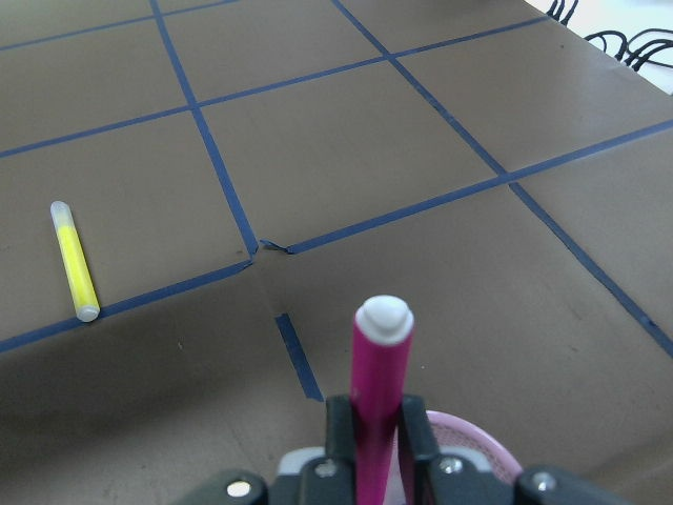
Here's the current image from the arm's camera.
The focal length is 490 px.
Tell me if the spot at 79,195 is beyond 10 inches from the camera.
yes
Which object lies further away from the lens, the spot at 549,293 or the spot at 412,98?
spot at 412,98
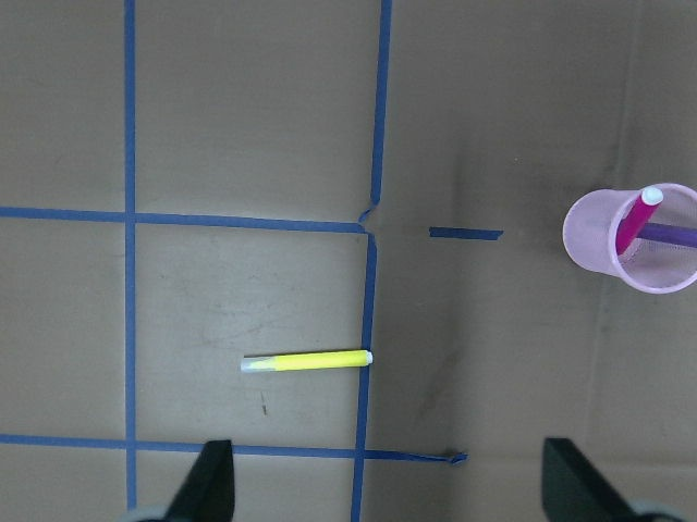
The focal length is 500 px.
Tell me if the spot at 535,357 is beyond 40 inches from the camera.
no
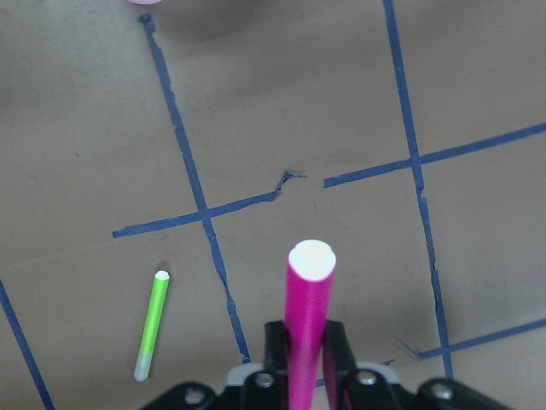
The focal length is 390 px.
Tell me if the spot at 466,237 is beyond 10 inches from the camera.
yes
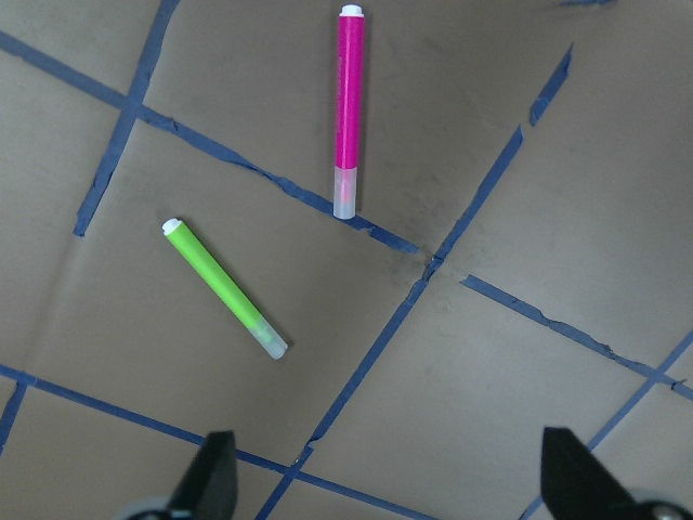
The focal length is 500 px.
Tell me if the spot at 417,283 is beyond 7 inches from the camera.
yes
